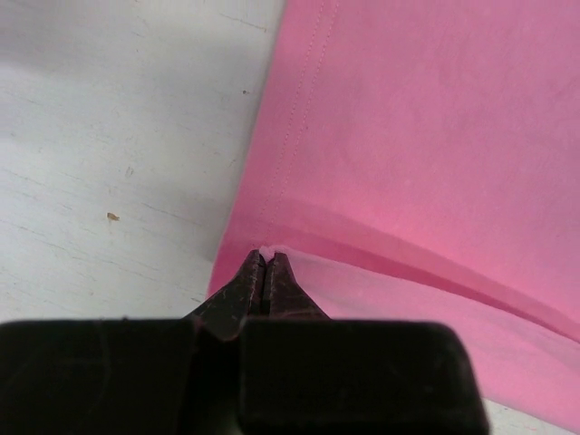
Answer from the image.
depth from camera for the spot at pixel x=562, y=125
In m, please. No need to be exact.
0.16

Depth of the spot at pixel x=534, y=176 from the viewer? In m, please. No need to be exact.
0.17

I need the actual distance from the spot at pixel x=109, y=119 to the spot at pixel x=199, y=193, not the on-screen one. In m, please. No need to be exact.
0.06

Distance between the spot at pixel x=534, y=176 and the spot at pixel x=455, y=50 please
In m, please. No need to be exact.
0.07

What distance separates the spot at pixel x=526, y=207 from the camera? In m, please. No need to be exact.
0.17

